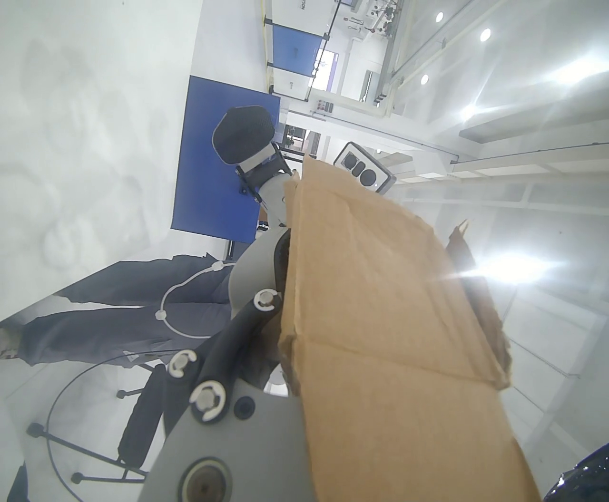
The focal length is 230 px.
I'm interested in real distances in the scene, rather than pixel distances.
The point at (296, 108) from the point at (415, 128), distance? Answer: 307 centimetres
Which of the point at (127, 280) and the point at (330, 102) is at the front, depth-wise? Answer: the point at (127, 280)
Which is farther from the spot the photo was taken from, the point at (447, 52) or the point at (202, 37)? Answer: the point at (447, 52)
